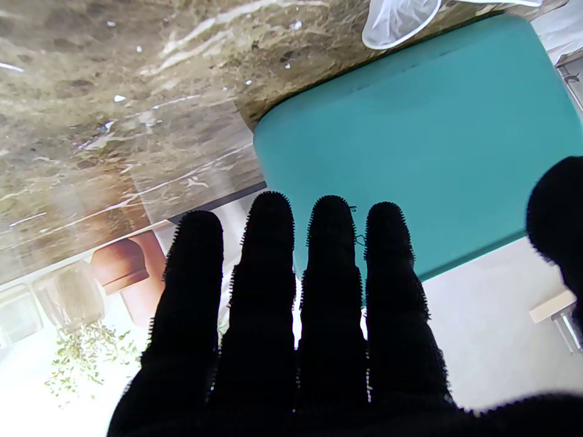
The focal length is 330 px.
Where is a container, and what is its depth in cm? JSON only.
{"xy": [427, 146], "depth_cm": 21.9}
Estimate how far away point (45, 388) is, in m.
0.49
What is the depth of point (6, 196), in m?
0.20
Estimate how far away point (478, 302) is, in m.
0.64
